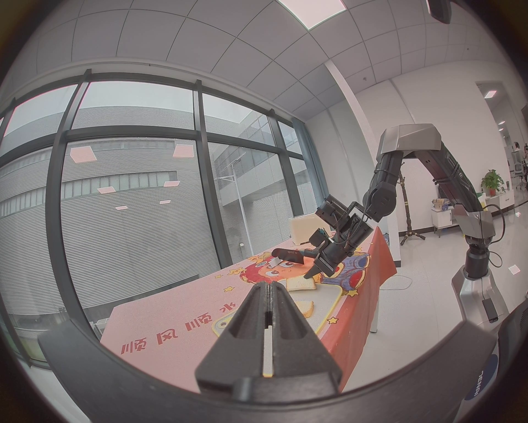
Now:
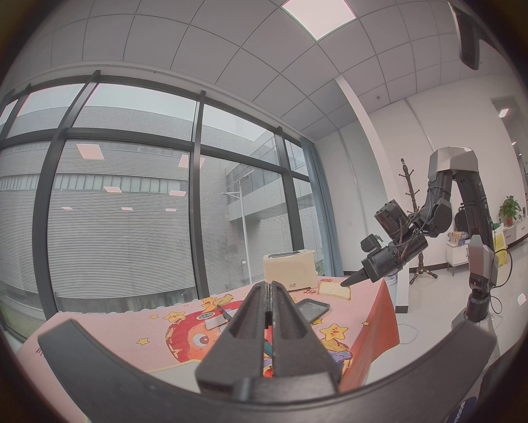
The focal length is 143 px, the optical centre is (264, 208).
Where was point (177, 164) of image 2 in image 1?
[170, 155]
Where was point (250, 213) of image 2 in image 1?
[245, 194]
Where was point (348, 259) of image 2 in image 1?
hidden
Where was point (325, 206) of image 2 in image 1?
[316, 182]
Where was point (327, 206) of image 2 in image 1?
[317, 182]
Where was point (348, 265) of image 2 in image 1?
hidden
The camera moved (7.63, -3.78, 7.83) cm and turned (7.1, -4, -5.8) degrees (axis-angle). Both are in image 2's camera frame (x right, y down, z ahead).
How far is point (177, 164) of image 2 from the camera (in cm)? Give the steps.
Same point in image 1: (170, 155)
Lens distortion: too large to triangulate
Depth by eye ≈ 117.7 cm
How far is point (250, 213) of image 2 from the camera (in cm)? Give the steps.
Same point in image 1: (245, 194)
Lens distortion: small
With the camera's turn undone = (245, 194) rotated by (-7.1, 4, 5.8) degrees = (256, 210)
Parallax in x = 256 - 250 = 6 px, too small to triangulate
Depth by eye ≈ 161.8 cm
